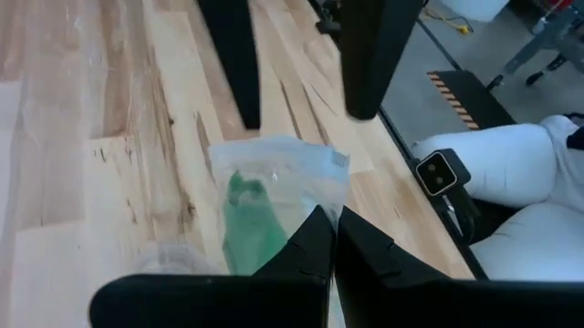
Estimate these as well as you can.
Prompt: How far does the camera sit from the point at (167, 203)? I need it in m. Leave out the unit.
Response: 0.271

Prompt: How far does the camera sit from the point at (407, 207)? I need it in m. Leave out the unit.
Response: 0.355

Prompt: How far does the camera sit from the point at (113, 25)? I need it in m. Leave out the unit.
Response: 0.375

